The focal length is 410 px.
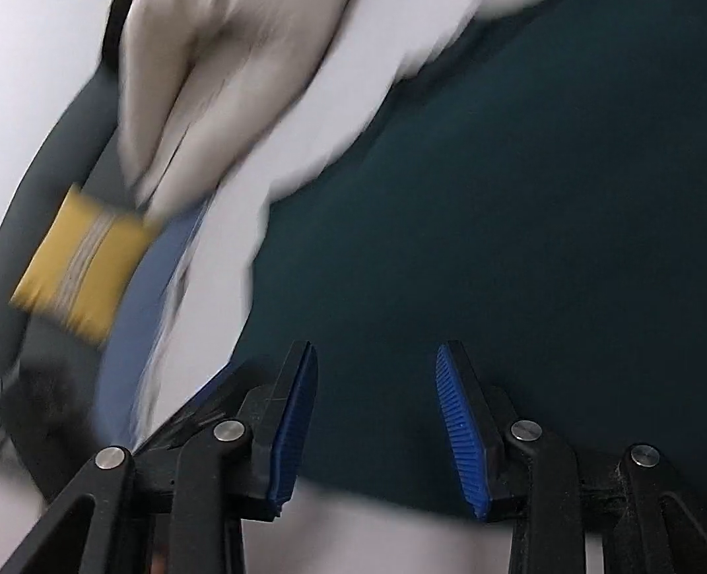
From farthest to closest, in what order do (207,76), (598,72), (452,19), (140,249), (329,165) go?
(140,249) > (207,76) > (329,165) > (452,19) > (598,72)

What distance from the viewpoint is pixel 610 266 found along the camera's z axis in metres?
0.11

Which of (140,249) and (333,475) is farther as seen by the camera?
(140,249)

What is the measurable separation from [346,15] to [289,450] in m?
0.66

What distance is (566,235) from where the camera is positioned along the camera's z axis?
0.12 metres

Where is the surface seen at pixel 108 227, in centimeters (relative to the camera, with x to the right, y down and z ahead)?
(-87.2, -19.3, 125.3)

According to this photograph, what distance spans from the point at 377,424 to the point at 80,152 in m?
1.75

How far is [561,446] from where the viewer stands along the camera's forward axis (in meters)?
0.07

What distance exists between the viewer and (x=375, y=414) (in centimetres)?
17.2

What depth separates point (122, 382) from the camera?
94.7 cm

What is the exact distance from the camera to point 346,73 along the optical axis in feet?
1.39

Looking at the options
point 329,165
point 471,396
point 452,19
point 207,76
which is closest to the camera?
point 471,396

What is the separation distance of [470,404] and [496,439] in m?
0.01

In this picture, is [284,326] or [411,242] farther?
[284,326]

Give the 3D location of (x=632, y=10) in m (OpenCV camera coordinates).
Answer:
(0.124, -0.122, 0.119)

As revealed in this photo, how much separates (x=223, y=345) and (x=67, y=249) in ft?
3.61

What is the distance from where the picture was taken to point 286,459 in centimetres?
7.9

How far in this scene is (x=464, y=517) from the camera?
11.8cm

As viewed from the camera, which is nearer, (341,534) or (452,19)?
(341,534)

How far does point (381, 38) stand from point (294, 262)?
0.26 meters

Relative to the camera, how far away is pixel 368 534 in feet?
0.49

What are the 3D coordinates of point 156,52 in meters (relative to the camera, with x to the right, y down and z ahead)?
(-0.364, -0.413, 0.587)

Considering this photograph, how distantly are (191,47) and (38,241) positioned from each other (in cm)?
115.9
